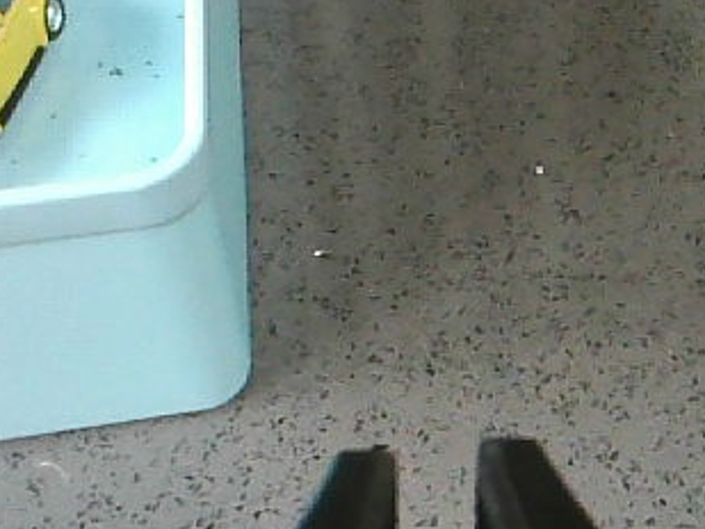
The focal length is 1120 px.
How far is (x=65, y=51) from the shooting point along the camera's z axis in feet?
1.373

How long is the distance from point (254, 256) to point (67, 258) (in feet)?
0.345

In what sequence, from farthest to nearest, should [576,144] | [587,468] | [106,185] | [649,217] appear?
[576,144], [649,217], [587,468], [106,185]

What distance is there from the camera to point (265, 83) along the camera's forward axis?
39.8 cm

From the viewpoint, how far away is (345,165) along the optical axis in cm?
36.9

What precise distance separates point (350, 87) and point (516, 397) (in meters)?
0.138

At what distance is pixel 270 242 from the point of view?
0.352 m

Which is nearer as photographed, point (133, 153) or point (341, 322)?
point (341, 322)

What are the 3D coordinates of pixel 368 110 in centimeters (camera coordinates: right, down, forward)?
(0.5, -5.3, 38.4)

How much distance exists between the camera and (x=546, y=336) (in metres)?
0.318

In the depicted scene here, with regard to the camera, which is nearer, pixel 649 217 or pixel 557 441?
pixel 557 441

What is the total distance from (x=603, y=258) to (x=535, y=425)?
0.199 feet

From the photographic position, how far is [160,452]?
311mm

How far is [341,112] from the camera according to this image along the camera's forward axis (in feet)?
1.262

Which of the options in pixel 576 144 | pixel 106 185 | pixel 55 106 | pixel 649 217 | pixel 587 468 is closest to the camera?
pixel 106 185

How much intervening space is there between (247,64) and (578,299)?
6.12 inches

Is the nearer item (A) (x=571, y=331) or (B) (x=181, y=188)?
(B) (x=181, y=188)

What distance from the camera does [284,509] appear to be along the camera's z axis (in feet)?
0.970

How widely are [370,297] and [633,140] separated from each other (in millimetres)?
103

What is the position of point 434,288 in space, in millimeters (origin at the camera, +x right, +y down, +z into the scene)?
(24, 7, 333)

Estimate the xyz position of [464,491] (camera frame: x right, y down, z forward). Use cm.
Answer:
(2.9, 5.9, 29.2)

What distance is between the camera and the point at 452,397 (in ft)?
1.014

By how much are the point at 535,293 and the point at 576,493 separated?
6.5cm
